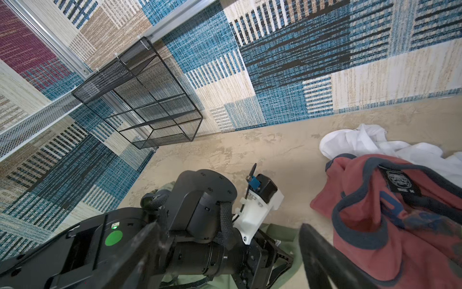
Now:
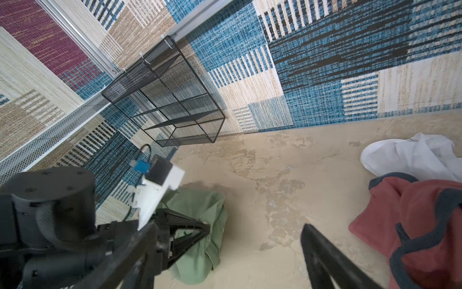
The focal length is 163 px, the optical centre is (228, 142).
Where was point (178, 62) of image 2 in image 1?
[155, 63]
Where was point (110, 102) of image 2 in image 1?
[81, 103]
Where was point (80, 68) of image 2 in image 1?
[47, 67]
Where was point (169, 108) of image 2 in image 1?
[146, 109]
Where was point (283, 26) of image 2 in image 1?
[252, 33]
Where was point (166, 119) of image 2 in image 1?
[143, 121]
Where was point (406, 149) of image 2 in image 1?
[352, 137]
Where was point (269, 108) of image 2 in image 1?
[244, 108]
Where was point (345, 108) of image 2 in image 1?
[307, 106]
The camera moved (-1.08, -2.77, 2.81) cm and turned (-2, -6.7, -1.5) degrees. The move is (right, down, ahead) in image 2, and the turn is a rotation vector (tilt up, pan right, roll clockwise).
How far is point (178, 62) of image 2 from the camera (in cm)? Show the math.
In image 1: (155, 63)
Lens distortion: small, but non-square pixels can throw off triangulation
Depth ≈ 52.9 cm
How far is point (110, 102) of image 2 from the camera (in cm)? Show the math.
In image 1: (81, 103)
Lens distortion: small
Corrected for the turn = (81, 103) rotated by (2, 6.7, 1.5) degrees = (112, 97)
Shift in y = 97 - 102 = -5 px, too small to triangulate
Depth ≈ 60.8 cm
